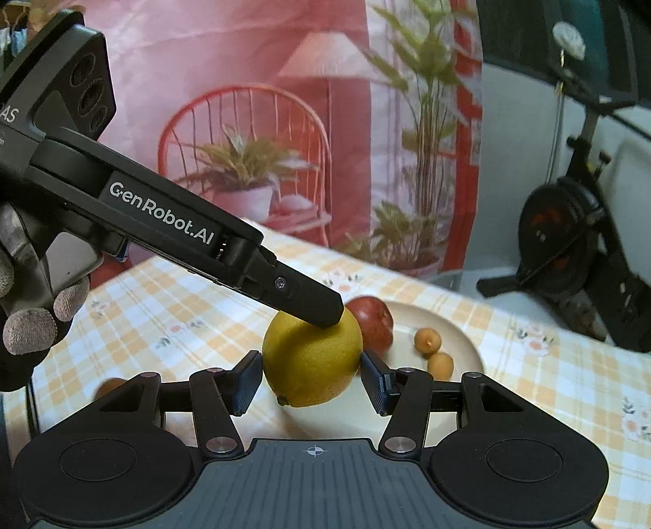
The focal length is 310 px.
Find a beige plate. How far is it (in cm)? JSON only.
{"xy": [468, 346], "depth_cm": 27.1}
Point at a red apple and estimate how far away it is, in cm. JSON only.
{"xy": [372, 322], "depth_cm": 27.0}
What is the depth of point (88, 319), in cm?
38.0
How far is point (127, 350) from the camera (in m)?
0.326
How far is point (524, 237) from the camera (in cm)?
111.9
